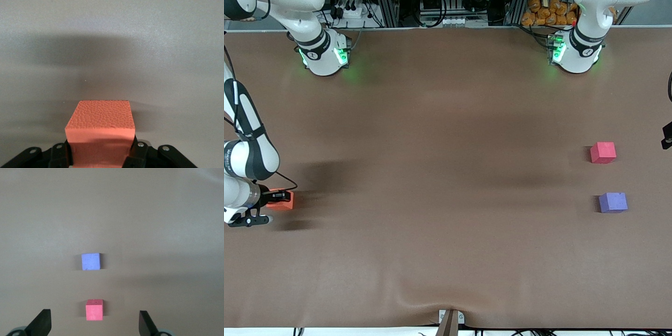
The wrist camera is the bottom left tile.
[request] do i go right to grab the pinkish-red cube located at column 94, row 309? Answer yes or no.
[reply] no
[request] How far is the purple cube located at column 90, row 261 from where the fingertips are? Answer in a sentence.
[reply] The straight-line distance between the gripper tips and the purple cube located at column 90, row 261 is 37.0cm.
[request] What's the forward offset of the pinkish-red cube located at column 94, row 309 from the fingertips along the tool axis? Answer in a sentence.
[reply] The gripper's remaining advance to be level with the pinkish-red cube located at column 94, row 309 is 36.9cm.
